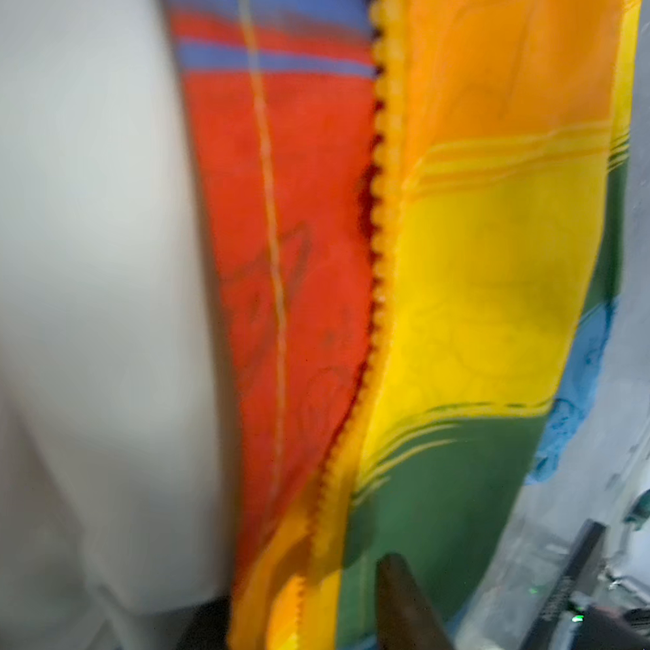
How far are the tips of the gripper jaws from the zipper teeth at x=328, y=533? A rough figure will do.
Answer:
2 centimetres
